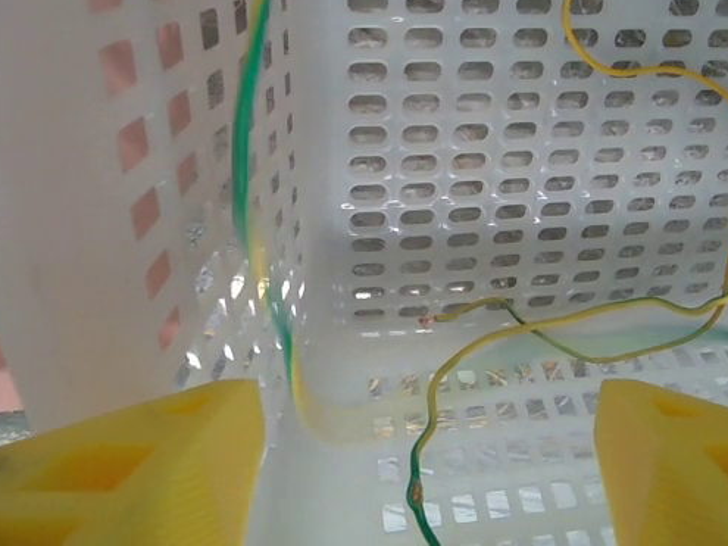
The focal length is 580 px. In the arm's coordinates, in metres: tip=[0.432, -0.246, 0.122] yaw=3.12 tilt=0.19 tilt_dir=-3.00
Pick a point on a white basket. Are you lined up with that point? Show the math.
White basket: at (447, 164)
Going straight down, the gripper lands at: (369, 183)
Gap right in the image ~ 0.025 m
Gap up in the image ~ 0.006 m
Image right, in the arm's axes = (cos(yaw), sin(yaw)) = (cos(3.12), sin(3.12)) = (-1.000, 0.022)
Image up, in the arm's axes = (-sin(yaw), cos(yaw)) = (-0.022, -1.000)
Move = gap right * image right + gap up * image up = 0.025 * (-1.000, 0.022) + 0.006 * (-0.022, -1.000) = (-0.025, -0.005) m
Goal = tip + move = (0.432, -0.246) + (-0.025, -0.005) = (0.407, -0.251) m
Distance to move = sqrt((-0.025)**2 + (-0.005)**2) = 0.025 m
Lined up (within 0.02 m)? 0.025 >= 0.02, so no
